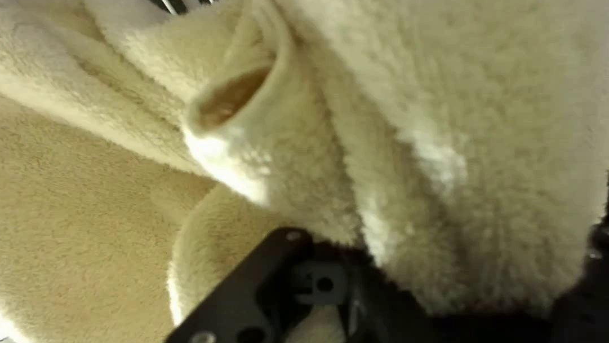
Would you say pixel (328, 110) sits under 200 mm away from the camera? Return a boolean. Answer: true
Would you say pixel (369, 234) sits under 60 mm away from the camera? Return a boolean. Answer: false
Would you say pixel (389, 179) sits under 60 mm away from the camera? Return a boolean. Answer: false
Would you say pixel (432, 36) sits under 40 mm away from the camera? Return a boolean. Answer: false
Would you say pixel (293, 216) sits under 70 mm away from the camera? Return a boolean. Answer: false
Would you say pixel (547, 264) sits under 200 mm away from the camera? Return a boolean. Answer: true
